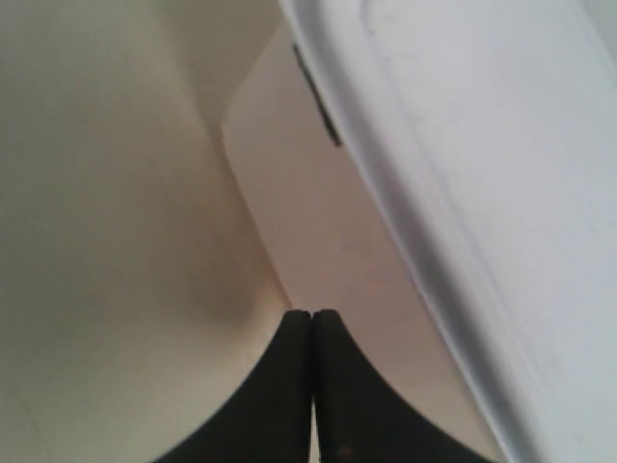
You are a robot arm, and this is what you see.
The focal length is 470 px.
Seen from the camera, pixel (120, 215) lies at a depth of 13.1 cm.
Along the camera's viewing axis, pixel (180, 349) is 12.8 cm out.
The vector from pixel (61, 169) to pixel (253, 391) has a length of 8.4 cm.
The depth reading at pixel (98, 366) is 11.7 cm.
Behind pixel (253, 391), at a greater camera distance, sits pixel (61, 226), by 4.3 cm.
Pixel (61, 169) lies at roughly 12.7 cm from the camera.
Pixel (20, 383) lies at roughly 10.8 cm from the camera.
